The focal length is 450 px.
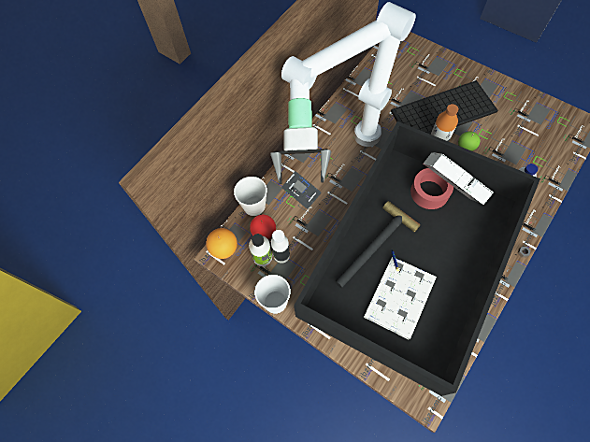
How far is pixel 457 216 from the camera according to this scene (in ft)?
4.129

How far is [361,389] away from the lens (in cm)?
194.9

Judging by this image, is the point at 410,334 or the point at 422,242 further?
the point at 422,242

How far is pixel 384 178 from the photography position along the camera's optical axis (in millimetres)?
1319

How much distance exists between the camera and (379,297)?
3.779 feet

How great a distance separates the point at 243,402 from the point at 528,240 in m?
1.349

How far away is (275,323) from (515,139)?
50.28 inches

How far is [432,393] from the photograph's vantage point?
41.96 inches

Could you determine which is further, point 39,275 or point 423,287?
point 39,275

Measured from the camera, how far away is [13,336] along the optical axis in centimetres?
182.0

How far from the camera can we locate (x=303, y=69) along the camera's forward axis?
3.565 feet

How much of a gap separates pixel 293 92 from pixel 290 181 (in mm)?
219

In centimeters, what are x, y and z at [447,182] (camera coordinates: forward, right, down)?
(125.1, 42.5, -10.6)

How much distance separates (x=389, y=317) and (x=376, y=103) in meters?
0.561

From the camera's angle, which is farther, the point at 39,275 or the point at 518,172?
the point at 39,275

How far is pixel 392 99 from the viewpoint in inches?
56.84

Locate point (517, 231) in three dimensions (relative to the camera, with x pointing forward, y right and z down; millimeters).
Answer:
(1108, 550, 26)
